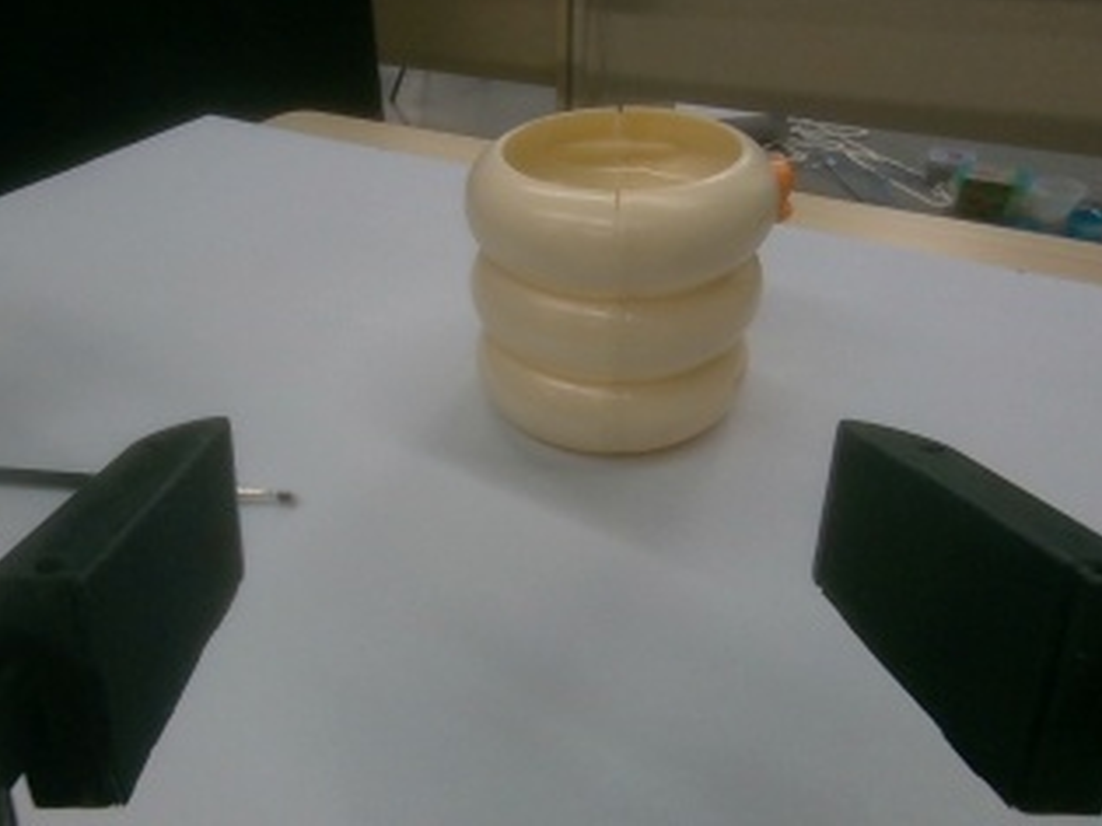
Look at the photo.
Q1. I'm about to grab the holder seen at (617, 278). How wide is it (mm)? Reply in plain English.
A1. The true width of the holder seen at (617, 278) is 97 millimeters.

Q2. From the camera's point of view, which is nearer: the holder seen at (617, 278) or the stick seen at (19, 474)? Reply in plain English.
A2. Between the holder seen at (617, 278) and the stick seen at (19, 474), the one more in the foreground is the holder.

